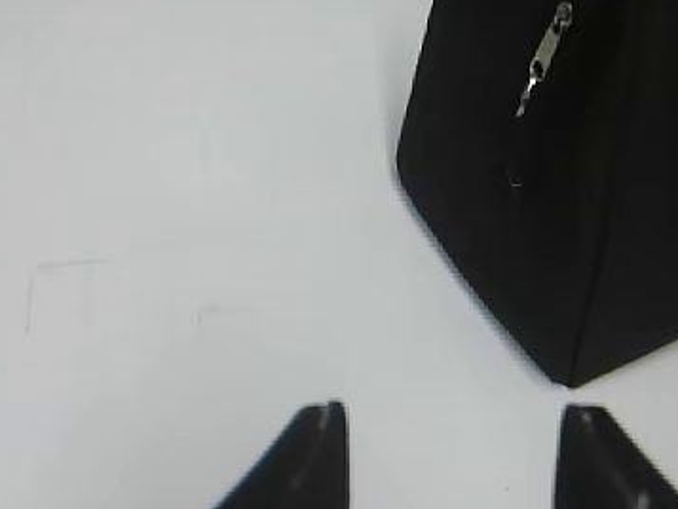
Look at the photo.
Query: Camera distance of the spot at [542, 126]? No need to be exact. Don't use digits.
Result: Thirteen inches
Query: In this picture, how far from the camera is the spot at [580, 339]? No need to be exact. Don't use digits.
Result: Fifteen inches
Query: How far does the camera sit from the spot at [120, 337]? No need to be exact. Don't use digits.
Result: Seventeen inches
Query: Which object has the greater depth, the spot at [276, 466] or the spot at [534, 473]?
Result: The spot at [534, 473]
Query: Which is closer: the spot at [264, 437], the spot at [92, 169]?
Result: The spot at [264, 437]
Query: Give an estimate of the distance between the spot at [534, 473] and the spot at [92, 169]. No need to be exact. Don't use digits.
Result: Eleven inches
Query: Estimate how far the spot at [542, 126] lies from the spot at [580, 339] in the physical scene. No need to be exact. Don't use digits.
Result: Four inches
